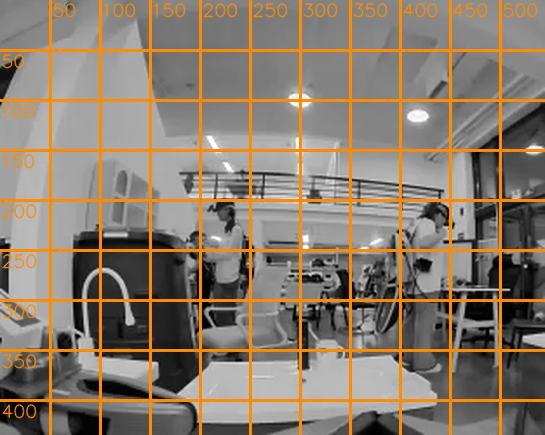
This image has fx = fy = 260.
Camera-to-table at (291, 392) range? About 2.1 ft
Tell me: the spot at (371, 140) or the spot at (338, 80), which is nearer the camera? The spot at (338, 80)
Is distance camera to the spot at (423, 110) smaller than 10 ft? No
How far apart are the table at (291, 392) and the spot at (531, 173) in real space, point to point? About 19.6 ft
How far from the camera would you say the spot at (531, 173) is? About 12.0 ft
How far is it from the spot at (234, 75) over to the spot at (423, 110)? About 14.4 ft
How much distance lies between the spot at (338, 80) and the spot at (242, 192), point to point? About 11.6 ft
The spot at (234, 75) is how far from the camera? About 20.9 ft
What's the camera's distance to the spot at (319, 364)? About 2.7 ft
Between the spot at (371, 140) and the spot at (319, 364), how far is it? About 23.4 ft
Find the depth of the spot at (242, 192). About 23.8 ft
